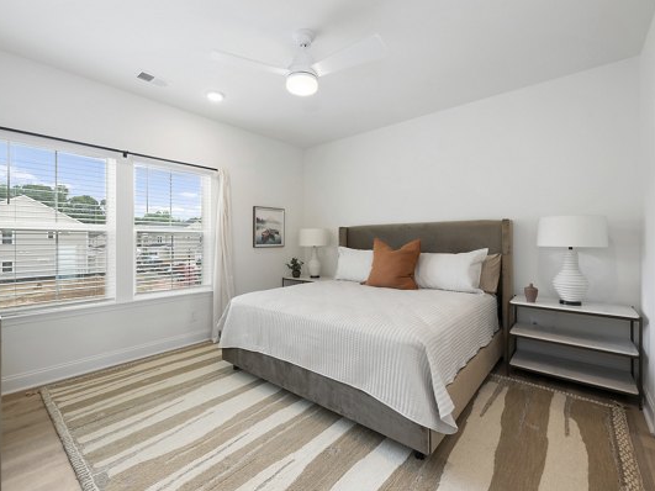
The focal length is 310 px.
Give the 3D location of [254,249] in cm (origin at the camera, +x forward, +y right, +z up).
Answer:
(435, -102, -6)

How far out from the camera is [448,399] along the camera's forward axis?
5.50ft

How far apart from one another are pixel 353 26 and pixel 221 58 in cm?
94

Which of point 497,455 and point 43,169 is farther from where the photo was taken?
point 43,169

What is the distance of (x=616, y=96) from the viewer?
2.75m

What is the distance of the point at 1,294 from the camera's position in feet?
8.02

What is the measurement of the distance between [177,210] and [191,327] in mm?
1382

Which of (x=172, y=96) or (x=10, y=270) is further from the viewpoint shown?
(x=172, y=96)

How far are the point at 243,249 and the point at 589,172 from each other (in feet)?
12.4

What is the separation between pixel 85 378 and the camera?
272cm

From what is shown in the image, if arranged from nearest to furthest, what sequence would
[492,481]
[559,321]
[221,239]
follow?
[492,481]
[559,321]
[221,239]

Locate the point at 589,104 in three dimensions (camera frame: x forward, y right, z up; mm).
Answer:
(2861, 2311, 1253)

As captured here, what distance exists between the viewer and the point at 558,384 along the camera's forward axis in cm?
270

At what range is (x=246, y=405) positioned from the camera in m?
2.30

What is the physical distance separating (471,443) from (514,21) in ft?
9.03

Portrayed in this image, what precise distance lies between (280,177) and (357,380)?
11.2ft

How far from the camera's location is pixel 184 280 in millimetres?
3670

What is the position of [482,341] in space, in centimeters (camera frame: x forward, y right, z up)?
(259, 126, -77)

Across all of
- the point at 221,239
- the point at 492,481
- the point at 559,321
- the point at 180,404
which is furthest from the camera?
the point at 221,239

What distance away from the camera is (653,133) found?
2142mm

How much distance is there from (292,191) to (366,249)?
1576mm

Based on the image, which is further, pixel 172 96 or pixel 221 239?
pixel 221 239

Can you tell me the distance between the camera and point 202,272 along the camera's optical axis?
3.85 meters
